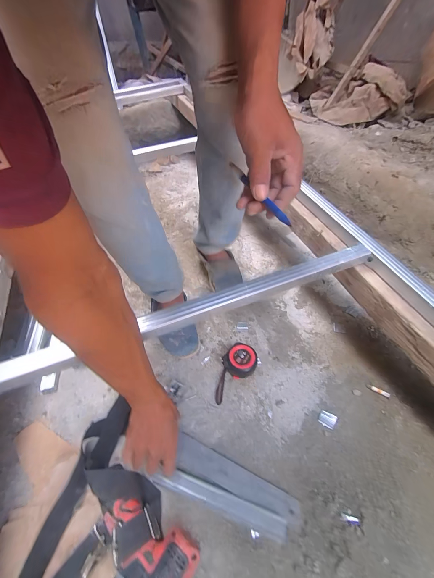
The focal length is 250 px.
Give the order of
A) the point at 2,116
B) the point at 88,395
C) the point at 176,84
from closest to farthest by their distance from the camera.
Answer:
the point at 2,116
the point at 88,395
the point at 176,84

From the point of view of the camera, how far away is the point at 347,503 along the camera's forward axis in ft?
1.359

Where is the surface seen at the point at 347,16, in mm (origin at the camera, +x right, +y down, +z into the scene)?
(752, -1576, 1418)

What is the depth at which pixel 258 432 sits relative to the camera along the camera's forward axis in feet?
1.612

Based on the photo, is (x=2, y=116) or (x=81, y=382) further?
(x=81, y=382)

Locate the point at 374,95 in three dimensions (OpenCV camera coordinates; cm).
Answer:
(74.2, -91.1, 115.3)

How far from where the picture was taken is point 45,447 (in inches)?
18.58

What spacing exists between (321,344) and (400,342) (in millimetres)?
180

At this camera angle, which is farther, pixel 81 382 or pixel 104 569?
pixel 81 382

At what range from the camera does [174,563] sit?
1.100ft

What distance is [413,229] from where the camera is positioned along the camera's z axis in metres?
0.757

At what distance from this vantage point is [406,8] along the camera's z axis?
51.86 inches

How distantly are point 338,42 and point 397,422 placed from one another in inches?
78.66

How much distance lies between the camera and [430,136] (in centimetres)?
107.1

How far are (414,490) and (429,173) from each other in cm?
97.8

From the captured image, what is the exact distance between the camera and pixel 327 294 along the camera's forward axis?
0.717m

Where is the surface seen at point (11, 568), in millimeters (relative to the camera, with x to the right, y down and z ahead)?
(-298, 407, 357)

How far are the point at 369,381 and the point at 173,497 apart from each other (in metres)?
0.452

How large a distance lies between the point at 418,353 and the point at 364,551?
320mm

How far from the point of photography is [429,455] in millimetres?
435

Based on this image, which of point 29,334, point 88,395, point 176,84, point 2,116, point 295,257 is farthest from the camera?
point 176,84

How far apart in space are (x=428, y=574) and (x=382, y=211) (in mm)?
833
